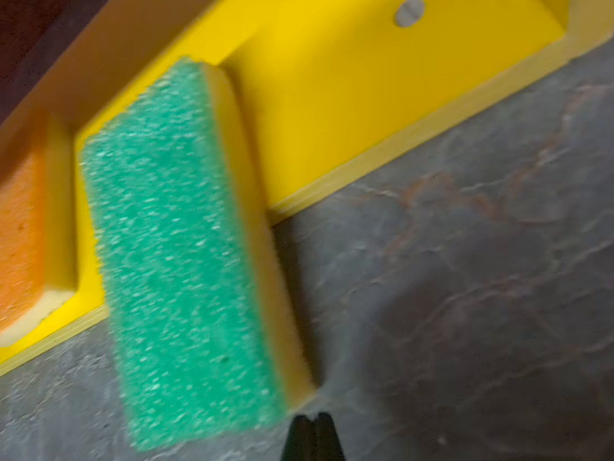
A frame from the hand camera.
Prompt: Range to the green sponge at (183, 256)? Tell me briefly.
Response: Somewhere near 12.5 centimetres.

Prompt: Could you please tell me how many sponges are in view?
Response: There are two sponges in view.

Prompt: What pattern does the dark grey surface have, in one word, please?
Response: Veined

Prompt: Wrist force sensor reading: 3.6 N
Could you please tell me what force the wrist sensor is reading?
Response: 3.6 N

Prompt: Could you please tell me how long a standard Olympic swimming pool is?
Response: 50 metres

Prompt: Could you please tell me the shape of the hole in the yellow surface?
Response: Round

